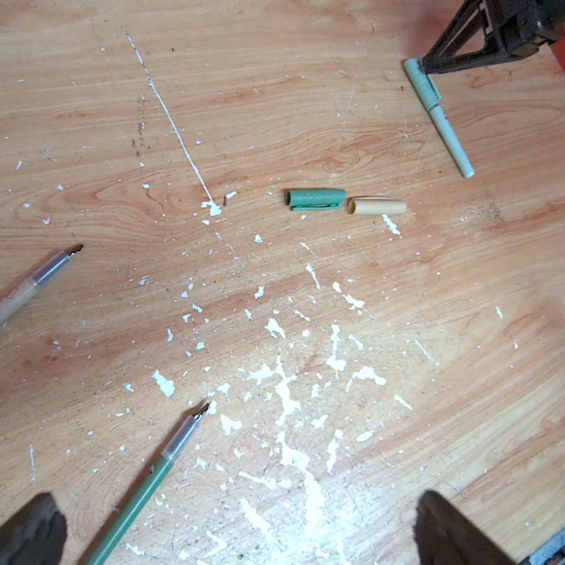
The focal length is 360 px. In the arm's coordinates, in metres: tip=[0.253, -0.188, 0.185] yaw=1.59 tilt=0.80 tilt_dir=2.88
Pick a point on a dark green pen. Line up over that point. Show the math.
Dark green pen: at (139, 496)
Spot straight below the gripper: (167, 456)
Offset right in the image ≈ -0.017 m
Offset up in the image ≈ -0.022 m
Image right, in the arm's axes = (cos(yaw), sin(yaw)) = (cos(1.59), sin(1.59)) = (-0.019, 1.000)
Image up, in the arm's axes = (-sin(yaw), cos(yaw)) = (-1.000, -0.019)
Move = offset right * image right + offset up * image up = -0.017 * (-0.019, 1.000) + (-0.022) * (-1.000, -0.019) = (0.022, -0.017) m
New position = tip + move = (0.253, -0.188) + (0.022, -0.017) = (0.275, -0.205) m
Length of the move = sqrt(0.022^2 + (-0.017)^2) = 0.028 m
Lined up already (within 0.02 m)? 0.028 >= 0.02, so no
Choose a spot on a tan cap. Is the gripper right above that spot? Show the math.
Tan cap: at (377, 207)
Spot straight below the gripper: (167, 456)
Offset right in the image ≈ 0.185 m
Offset up in the image ≈ 0.201 m
Image right, in the arm's axes = (cos(yaw), sin(yaw)) = (cos(1.59), sin(1.59)) = (-0.019, 1.000)
Image up, in the arm's axes = (-sin(yaw), cos(yaw)) = (-1.000, -0.019)
Move = offset right * image right + offset up * image up = 0.185 * (-0.019, 1.000) + 0.201 * (-1.000, -0.019) = (-0.205, 0.181) m
New position = tip + move = (0.253, -0.188) + (-0.205, 0.181) = (0.048, -0.007) m
Length of the move = sqrt((-0.205)^2 + 0.181^2) = 0.273 m
Lined up (within 0.02 m)? 0.273 >= 0.02, so no
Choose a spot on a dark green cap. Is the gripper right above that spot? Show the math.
Dark green cap: at (316, 197)
Spot straight below the gripper: (167, 456)
Offset right in the image ≈ 0.121 m
Offset up in the image ≈ 0.200 m
Image right, in the arm's axes = (cos(yaw), sin(yaw)) = (cos(1.59), sin(1.59)) = (-0.019, 1.000)
Image up, in the arm's axes = (-sin(yaw), cos(yaw)) = (-1.000, -0.019)
Move = offset right * image right + offset up * image up = 0.121 * (-0.019, 1.000) + 0.200 * (-1.000, -0.019) = (-0.202, 0.117) m
New position = tip + move = (0.253, -0.188) + (-0.202, 0.117) = (0.051, -0.071) m
Length of the move = sqrt((-0.202)^2 + 0.117^2) = 0.233 m
Lined up (within 0.02 m)? 0.233 >= 0.02, so no
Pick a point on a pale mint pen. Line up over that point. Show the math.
Pale mint pen: at (451, 138)
Spot straight below the gripper: (167, 456)
Offset right in the image ≈ 0.291 m
Offset up in the image ≈ 0.296 m
Image right, in the arm's axes = (cos(yaw), sin(yaw)) = (cos(1.59), sin(1.59)) = (-0.019, 1.000)
Image up, in the arm's axes = (-sin(yaw), cos(yaw)) = (-1.000, -0.019)
Move = offset right * image right + offset up * image up = 0.291 * (-0.019, 1.000) + 0.296 * (-1.000, -0.019) = (-0.302, 0.285) m
New position = tip + move = (0.253, -0.188) + (-0.302, 0.285) = (-0.049, 0.097) m
Length of the move = sqrt((-0.302)^2 + 0.285^2) = 0.415 m
Lined up already (within 0.02 m)? 0.415 >= 0.02, so no
